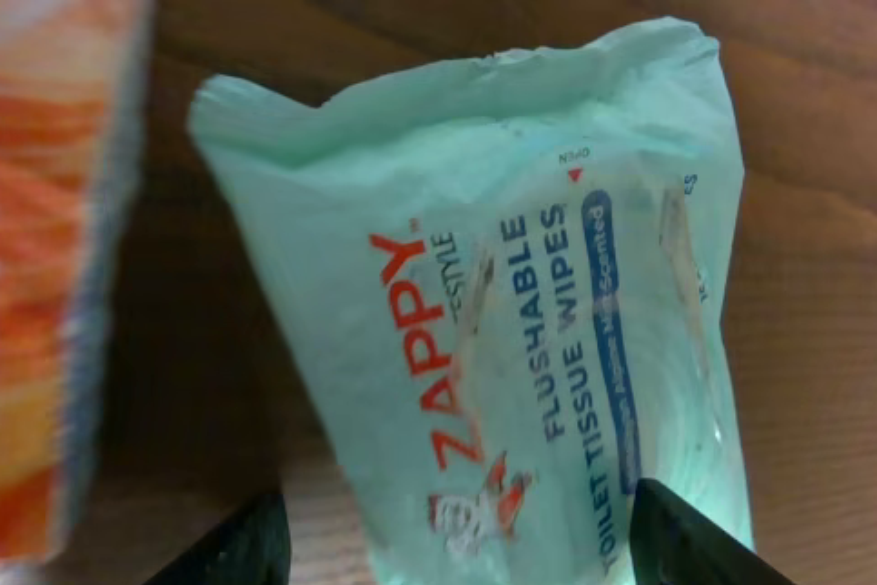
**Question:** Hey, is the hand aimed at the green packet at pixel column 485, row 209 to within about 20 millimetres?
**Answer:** No

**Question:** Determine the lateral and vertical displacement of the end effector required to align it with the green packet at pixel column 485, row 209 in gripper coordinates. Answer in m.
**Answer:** Right 0.005 metres / up 0.052 metres

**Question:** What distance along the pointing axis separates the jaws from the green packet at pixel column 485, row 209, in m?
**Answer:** About 0.008 metres

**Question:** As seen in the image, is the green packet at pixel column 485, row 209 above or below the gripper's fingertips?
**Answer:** Above

